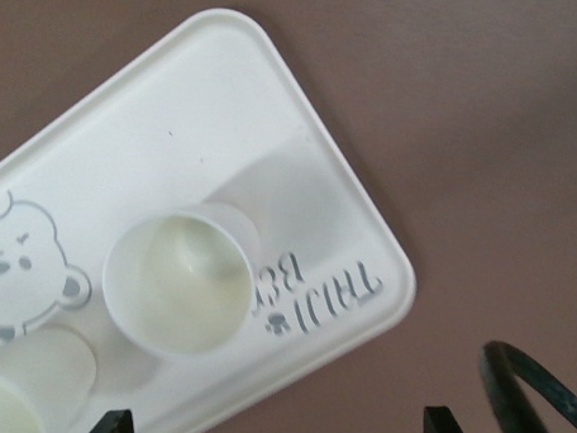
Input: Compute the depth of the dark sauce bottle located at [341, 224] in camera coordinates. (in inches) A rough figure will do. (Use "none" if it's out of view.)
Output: none
Input: Where along the depth axis is the tray located at [195, 71], counting from the camera? (in inches) A rough figure will do. (Use "none" if it's out of view.)
Output: 12 inches
Input: What's the distance to the point at [495, 48] from the camera position? (in inches) A rough figure will do.
Output: 11 inches
Input: distance from camera to the cups located at [179, 280]? (in inches) A rough figure will do. (Use "none" if it's out of view.)
Output: 12 inches
Input: How far back from the lens is the point at [171, 23]? (in inches) A rough figure will do.
Output: 12 inches
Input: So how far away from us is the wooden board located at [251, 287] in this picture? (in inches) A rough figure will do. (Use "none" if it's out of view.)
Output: none
